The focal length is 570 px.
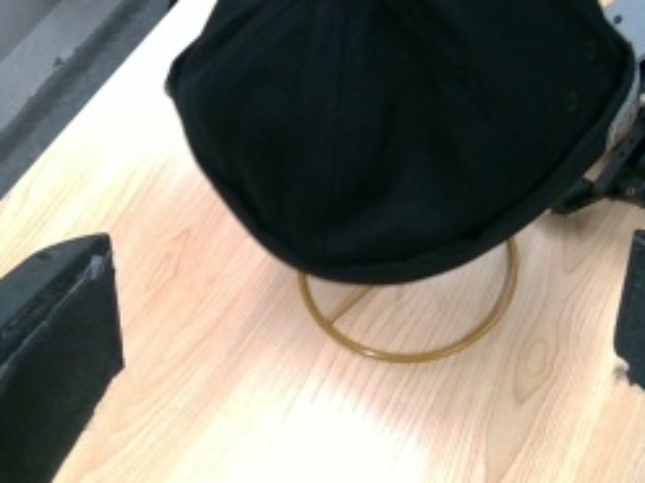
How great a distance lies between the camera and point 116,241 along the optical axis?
472mm

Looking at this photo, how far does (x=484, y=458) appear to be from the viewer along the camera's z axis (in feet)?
1.151

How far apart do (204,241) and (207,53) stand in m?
0.238

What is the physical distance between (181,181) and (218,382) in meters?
0.183

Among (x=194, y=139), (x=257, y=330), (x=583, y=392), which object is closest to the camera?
(x=194, y=139)

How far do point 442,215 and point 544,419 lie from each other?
19.8cm

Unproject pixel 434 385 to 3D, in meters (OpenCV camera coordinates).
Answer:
(0.073, 0.094, 0.376)

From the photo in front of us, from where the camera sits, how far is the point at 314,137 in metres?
0.213

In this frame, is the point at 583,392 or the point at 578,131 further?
the point at 583,392

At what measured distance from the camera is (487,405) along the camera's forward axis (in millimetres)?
364

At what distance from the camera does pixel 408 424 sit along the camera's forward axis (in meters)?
0.367

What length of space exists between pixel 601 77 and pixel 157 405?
1.110ft

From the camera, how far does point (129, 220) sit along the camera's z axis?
0.481 metres

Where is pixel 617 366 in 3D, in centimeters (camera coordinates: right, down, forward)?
(18.6, 7.9, 36.4)

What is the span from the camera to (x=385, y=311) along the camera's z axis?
405 mm

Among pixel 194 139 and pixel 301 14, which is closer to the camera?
pixel 301 14

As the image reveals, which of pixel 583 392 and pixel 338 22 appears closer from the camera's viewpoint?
pixel 338 22

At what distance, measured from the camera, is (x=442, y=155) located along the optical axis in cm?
21.4

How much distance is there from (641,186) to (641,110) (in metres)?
0.046

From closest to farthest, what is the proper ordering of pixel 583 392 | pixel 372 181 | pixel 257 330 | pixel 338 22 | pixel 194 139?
1. pixel 338 22
2. pixel 372 181
3. pixel 194 139
4. pixel 583 392
5. pixel 257 330

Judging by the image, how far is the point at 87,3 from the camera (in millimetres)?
1623

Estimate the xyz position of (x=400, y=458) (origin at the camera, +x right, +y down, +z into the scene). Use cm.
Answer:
(4.9, 13.5, 35.8)

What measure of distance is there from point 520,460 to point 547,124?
8.74 inches
